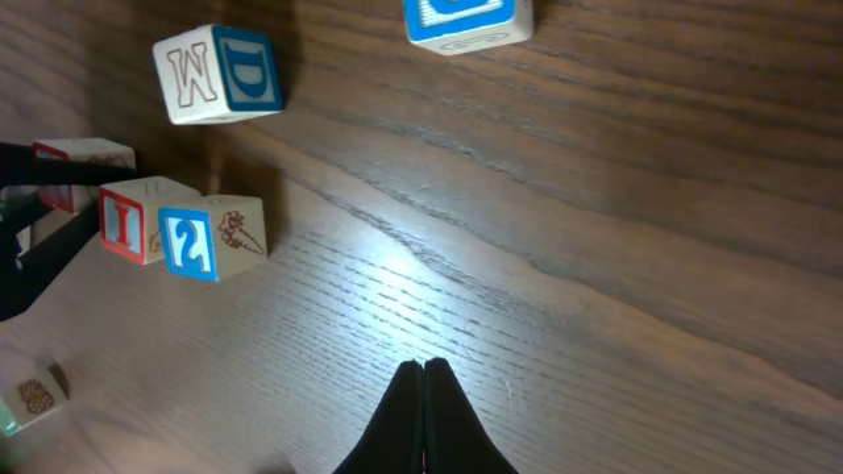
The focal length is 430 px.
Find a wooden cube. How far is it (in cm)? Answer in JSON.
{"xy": [133, 198], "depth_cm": 18.3}
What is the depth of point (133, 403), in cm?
28.0
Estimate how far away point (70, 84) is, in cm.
22.3
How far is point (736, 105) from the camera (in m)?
0.12
